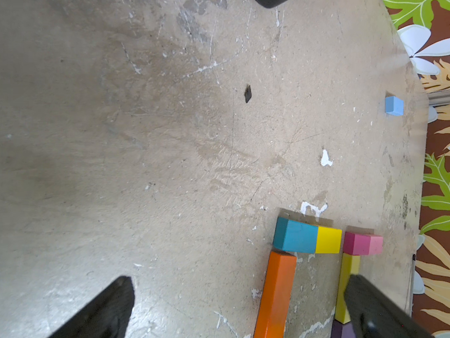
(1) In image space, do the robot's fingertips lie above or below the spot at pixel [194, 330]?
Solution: In the image, the robot's fingertips are above the spot at pixel [194, 330].
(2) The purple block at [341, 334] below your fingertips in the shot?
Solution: Yes.
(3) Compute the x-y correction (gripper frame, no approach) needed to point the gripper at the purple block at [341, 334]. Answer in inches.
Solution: Go 5.4 in to the right and 9.9 in down.
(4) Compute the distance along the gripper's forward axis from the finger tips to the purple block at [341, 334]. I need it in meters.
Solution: 0.113 m along the approach axis.
